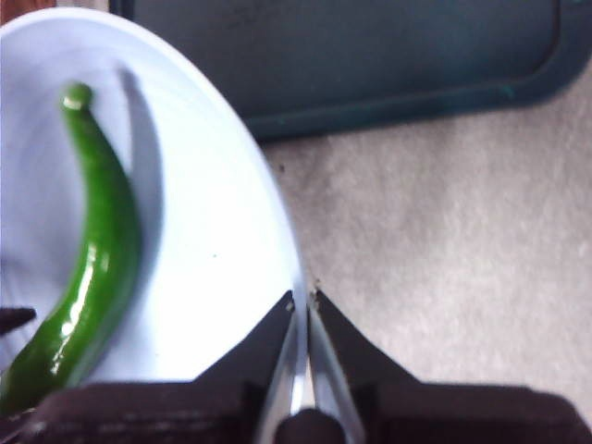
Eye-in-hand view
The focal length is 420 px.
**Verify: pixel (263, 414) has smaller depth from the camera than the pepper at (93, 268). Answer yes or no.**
yes

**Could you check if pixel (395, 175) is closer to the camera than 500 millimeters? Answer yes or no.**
yes

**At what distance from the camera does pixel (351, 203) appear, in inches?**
8.5 inches

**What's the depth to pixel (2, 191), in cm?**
18.5 centimeters

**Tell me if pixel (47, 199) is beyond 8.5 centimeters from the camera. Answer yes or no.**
yes

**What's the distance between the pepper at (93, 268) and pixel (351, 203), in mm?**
123 millimeters

